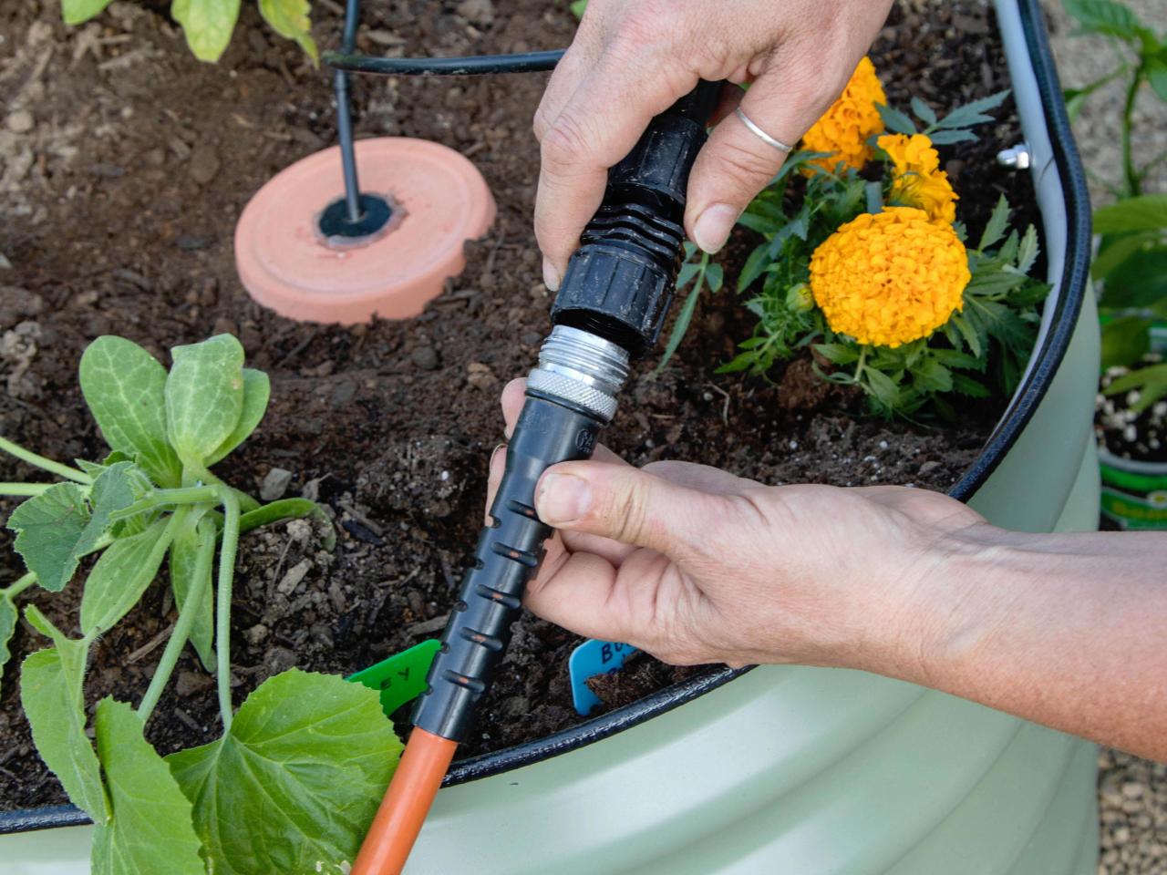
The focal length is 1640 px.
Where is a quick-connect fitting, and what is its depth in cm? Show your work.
Pixel: (580, 371)
Edges: (540, 356), (622, 386)
Size in pixels = √((622 - 540)² + (386 - 356)²) = 87 px
True size ≈ 2.6 cm
Distance from the camera = focal length · true size / size in pixels = 1640 · 2.6 / 87 = 49.0 cm
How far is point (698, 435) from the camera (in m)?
0.68
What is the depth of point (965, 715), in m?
0.58
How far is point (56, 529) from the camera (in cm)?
52.7
